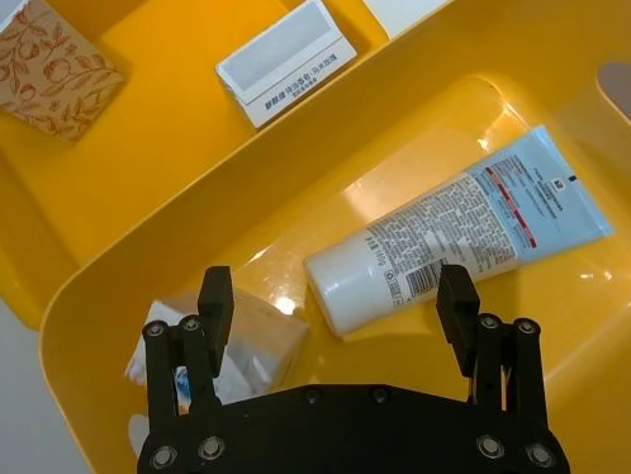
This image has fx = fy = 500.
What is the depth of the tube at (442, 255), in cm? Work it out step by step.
Physical size ≈ 16.1 cm
Edges: (328, 321), (577, 179)
Size in pixels = sqrt((577 - 328)^2 + (321 - 179)^2) = 287 px
Depth = focal length * physical size / size in pixels = 500 * 16.1 / 287 = 28.0 cm
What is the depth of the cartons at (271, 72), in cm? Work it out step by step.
Physical size ≈ 5.9 cm
Edges: (235, 99), (336, 26)
Size in pixels = sqrt((336 - 235)^2 + (99 - 26)^2) = 125 px
Depth = focal length * physical size / size in pixels = 500 * 5.9 / 125 = 23.6 cm
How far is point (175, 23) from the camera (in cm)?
35.6
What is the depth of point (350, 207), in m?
0.323
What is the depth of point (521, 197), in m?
0.283
